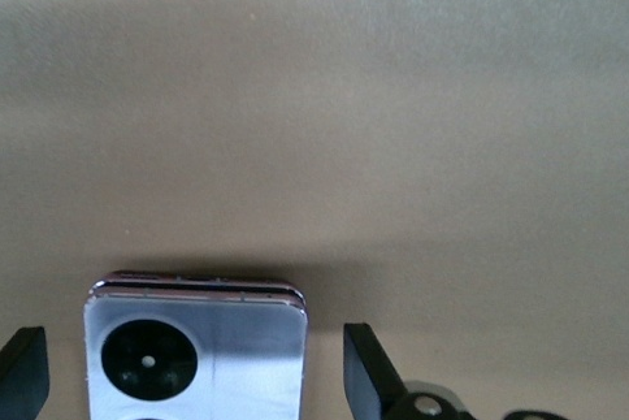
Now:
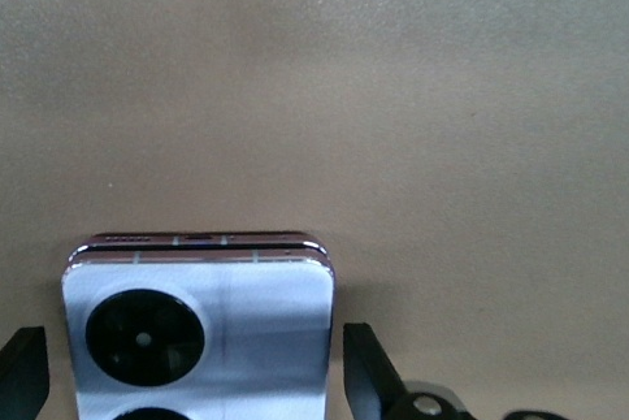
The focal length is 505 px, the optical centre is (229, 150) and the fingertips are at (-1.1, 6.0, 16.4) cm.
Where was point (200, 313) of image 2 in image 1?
[195, 342]
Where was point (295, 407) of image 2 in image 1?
out of view
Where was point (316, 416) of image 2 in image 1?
out of view
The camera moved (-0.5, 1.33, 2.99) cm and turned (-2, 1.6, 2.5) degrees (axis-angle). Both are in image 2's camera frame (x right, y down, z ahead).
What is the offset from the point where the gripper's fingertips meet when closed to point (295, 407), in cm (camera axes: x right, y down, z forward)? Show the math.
In image 1: out of view, so can't triangulate
Depth: about 14.4 cm
Right of the camera = (x - centre x) * depth / focal length = (295 - 229) * 14.4 / 505 = 1.9 cm
Down from the camera = (y - centre y) * depth / focal length = (407 - 150) * 14.4 / 505 = 7.3 cm
Offset = (right, down, depth) - fingertips = (1.9, 7.3, 14.4) - (-1.1, 6.0, 16.4) = (3.0, 1.3, -2.0) cm
Is that point where the fingertips would close? maybe
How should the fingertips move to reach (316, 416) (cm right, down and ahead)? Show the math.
In image 1: out of view, so can't triangulate
Depth: about 14.5 cm
Right of the camera = (x - centre x) * depth / focal length = (316 - 229) * 14.5 / 505 = 2.5 cm
Down from the camera = (y - centre y) * depth / focal length = (416 - 150) * 14.5 / 505 = 7.6 cm
Offset = (right, down, depth) - fingertips = (2.5, 7.6, 14.5) - (-1.1, 6.0, 16.4) = (3.6, 1.6, -1.9) cm
Is that point where the fingertips would close? maybe
